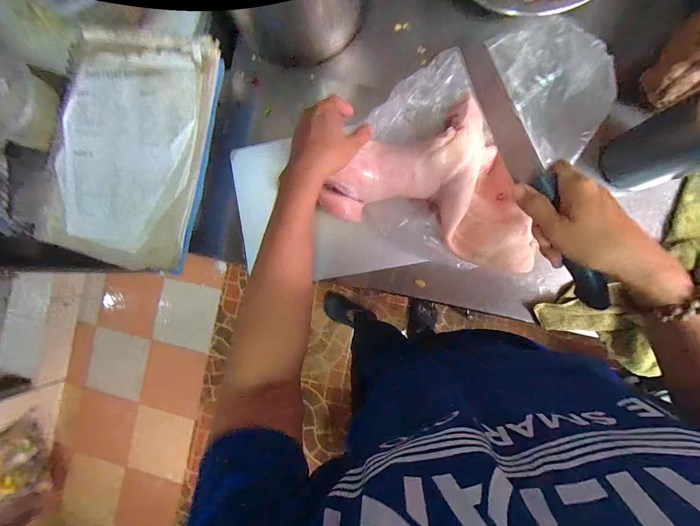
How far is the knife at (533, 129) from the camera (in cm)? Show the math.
Edges: (498, 35), (611, 305)
Real size across the view ~ 28.2 cm
Size in the image = sqrt((611 - 498)**2 + (305 - 35)**2) = 293 px
Focal length ~ 290 px
Depth = focal length * real size / size in the image = 290 * 28.2 / 293 = 27.9 cm
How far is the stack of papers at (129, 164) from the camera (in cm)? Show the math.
Edges: (150, 32), (109, 263)
Real size across the view ~ 33.2 cm
Size in the image = sqrt((150 - 109)**2 + (263 - 32)**2) = 235 px
Depth = focal length * real size / size in the image = 290 * 33.2 / 235 = 41.0 cm
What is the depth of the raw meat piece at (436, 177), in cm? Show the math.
Edges: (319, 206), (488, 129)
Real size across the view ~ 23.5 cm
Size in the image = sqrt((488 - 319)**2 + (206 - 129)**2) = 186 px
Depth = focal length * real size / size in the image = 290 * 23.5 / 186 = 36.6 cm
